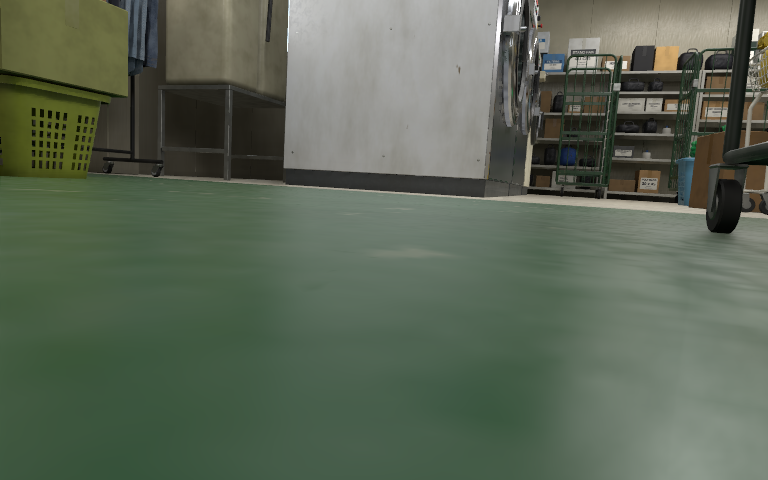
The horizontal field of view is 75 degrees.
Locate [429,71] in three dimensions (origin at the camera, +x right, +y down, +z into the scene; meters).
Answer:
(0.248, -0.918, 2.723)

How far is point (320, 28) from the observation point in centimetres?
291.3

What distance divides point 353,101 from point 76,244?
269.1 cm

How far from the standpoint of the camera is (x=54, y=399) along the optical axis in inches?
4.23

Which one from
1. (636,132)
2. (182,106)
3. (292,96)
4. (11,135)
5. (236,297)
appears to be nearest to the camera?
(236,297)

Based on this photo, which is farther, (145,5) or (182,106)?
(182,106)

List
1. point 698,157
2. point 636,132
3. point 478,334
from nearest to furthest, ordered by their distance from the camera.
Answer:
point 478,334 < point 698,157 < point 636,132

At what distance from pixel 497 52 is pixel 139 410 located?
276.3cm

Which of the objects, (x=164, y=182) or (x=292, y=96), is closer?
(x=164, y=182)

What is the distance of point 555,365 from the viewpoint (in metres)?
0.147

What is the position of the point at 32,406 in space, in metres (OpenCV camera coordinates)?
(-0.073, 0.035, 0.104)

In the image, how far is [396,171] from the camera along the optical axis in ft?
9.303

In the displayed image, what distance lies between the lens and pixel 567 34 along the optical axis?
7.740m

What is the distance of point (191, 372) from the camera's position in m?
0.126

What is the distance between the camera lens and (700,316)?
221 mm

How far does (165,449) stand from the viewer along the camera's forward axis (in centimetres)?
9.1

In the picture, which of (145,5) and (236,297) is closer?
(236,297)

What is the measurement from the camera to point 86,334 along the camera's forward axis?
150mm

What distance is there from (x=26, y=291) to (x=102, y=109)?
141.66 inches

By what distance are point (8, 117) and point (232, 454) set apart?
183.3 cm

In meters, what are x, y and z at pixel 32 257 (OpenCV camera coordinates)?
(-0.186, 0.009, 0.265)

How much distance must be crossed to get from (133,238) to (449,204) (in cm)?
110.2

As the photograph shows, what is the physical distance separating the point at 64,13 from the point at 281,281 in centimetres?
176.9
